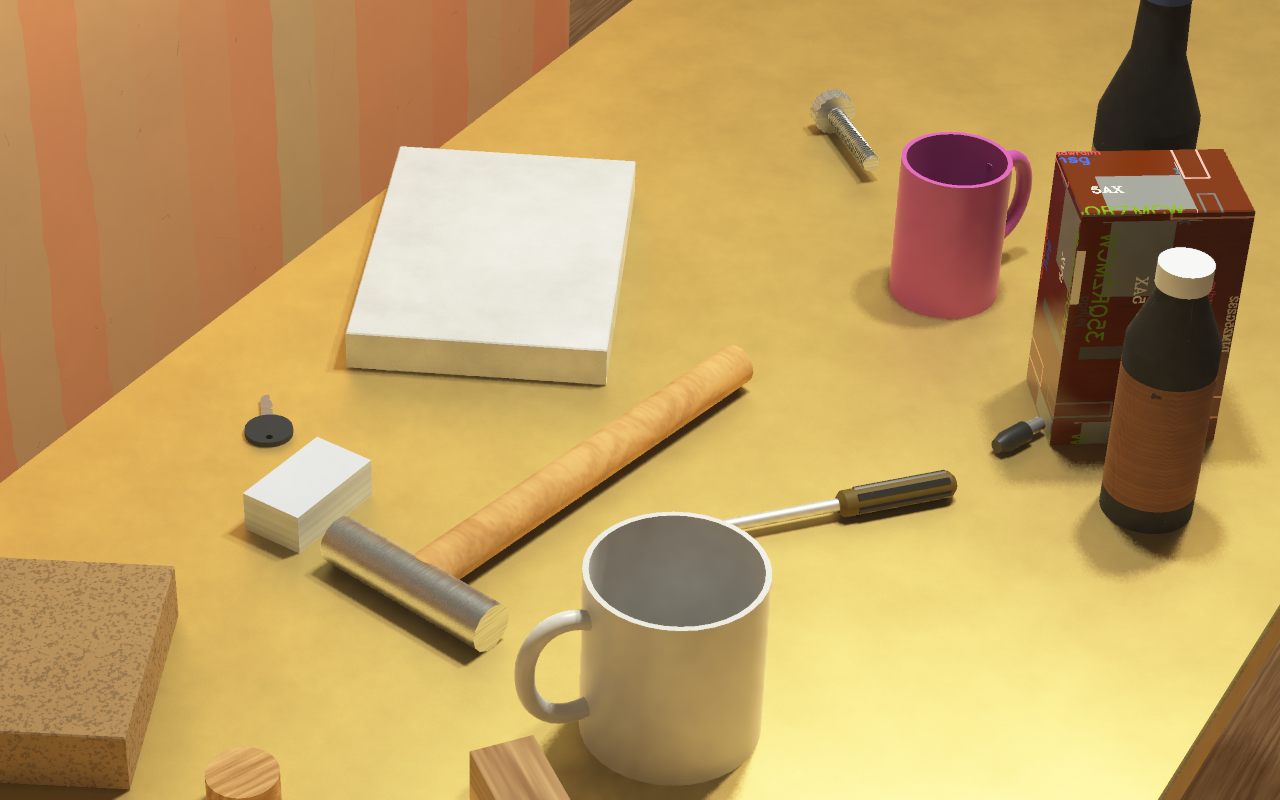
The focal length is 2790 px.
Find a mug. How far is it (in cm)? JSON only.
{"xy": [954, 222], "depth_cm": 165.6}
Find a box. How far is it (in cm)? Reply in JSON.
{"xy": [1118, 267], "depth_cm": 152.4}
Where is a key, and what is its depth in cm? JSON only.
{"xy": [268, 427], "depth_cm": 157.7}
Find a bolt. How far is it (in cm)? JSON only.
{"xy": [839, 120], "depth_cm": 185.3}
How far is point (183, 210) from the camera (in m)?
2.021
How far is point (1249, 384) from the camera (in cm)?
164.8
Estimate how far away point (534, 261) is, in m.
1.688
